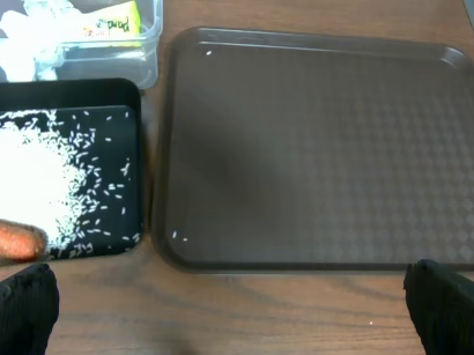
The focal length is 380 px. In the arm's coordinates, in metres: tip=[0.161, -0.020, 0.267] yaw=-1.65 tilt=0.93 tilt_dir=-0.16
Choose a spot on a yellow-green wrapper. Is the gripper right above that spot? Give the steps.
Yellow-green wrapper: pixel (106, 20)
Where the gripper would land: (193, 321)
Gap right in the image ≈ -0.126 m
Gap up in the image ≈ 0.333 m
Image right, in the arm's axes = (cos(yaw), sin(yaw)) = (cos(-1.65), sin(-1.65)) = (-0.079, -0.997)
Image up, in the arm's axes = (-sin(yaw), cos(yaw)) = (0.997, -0.079)
Move = gap right × image right + gap up × image up = -0.126 × (-0.079, -0.997) + 0.333 × (0.997, -0.079) = (0.342, 0.099) m
Target = tip + move = (0.161, -0.020) + (0.342, 0.099) = (0.503, 0.079) m
Length of the move = √(0.342² + 0.099²) = 0.356 m
Lined up (within 0.02 m)? 0.356 ≥ 0.02, so no
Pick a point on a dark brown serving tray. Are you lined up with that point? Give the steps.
Dark brown serving tray: pixel (331, 148)
Where the gripper would land: (193, 321)
Gap right in the image ≈ 0.147 m
Gap up in the image ≈ 0.183 m
Image right, in the arm's axes = (cos(yaw), sin(yaw)) = (cos(-1.65), sin(-1.65)) = (-0.079, -0.997)
Image up, in the arm's axes = (-sin(yaw), cos(yaw)) = (0.997, -0.079)
Move = gap right × image right + gap up × image up = 0.147 × (-0.079, -0.997) + 0.183 × (0.997, -0.079) = (0.171, -0.161) m
Target = tip + move = (0.161, -0.020) + (0.171, -0.161) = (0.332, -0.181) m
Length of the move = √(0.171² + (-0.161)²) = 0.235 m
Lined up (within 0.02 m)? 0.235 ≥ 0.02, so no
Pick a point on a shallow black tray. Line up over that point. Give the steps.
Shallow black tray: pixel (138, 171)
Where the gripper would land: (193, 321)
Gap right in the image ≈ -0.066 m
Gap up in the image ≈ 0.142 m
Image right, in the arm's axes = (cos(yaw), sin(yaw)) = (cos(-1.65), sin(-1.65)) = (-0.079, -0.997)
Image up, in the arm's axes = (-sin(yaw), cos(yaw)) = (0.997, -0.079)
Move = gap right × image right + gap up × image up = -0.066 × (-0.079, -0.997) + 0.142 × (0.997, -0.079) = (0.147, 0.055) m
Target = tip + move = (0.161, -0.020) + (0.147, 0.055) = (0.308, 0.035) m
Length of the move = √(0.147² + 0.055²) = 0.157 m
Lined up before moving (within 0.02 m)? 0.157 ≥ 0.02, so no
